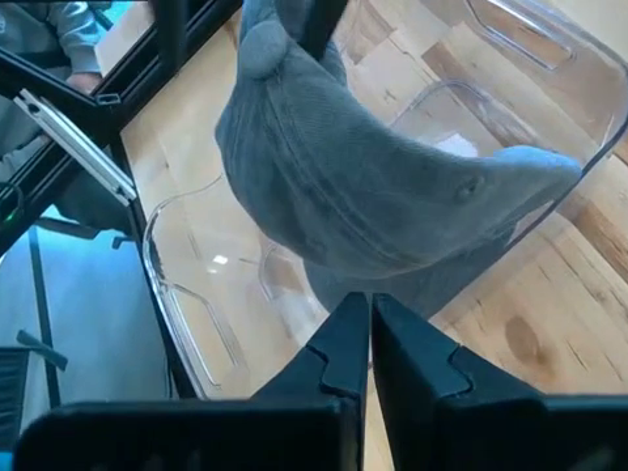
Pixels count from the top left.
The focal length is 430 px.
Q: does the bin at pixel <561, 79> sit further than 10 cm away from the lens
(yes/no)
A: yes
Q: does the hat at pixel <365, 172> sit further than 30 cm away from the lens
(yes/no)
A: no
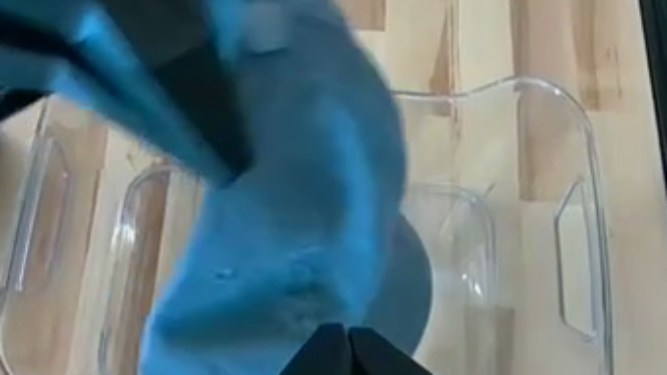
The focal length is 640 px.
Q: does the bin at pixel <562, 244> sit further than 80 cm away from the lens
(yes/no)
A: no
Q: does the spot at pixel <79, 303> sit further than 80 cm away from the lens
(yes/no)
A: no
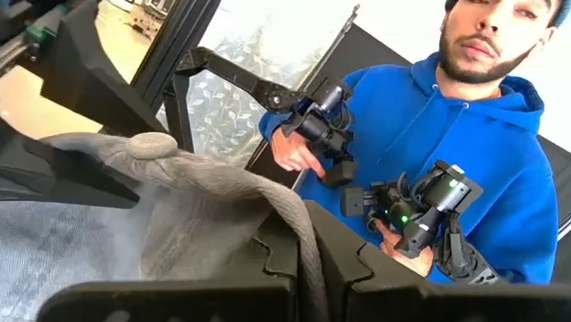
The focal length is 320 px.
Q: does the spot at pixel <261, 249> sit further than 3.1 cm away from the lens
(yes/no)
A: yes
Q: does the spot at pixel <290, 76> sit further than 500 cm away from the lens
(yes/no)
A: no
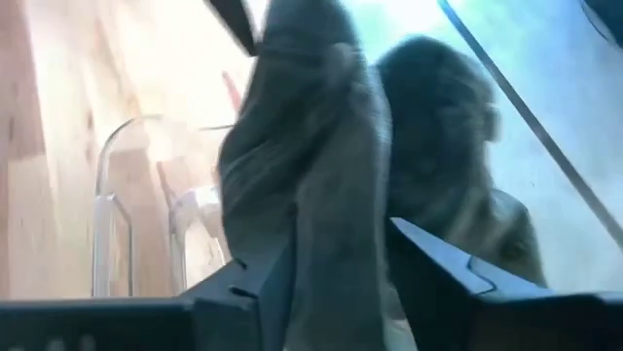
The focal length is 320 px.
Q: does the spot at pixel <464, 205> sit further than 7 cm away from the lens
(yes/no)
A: yes
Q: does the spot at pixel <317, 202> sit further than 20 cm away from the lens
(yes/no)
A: no
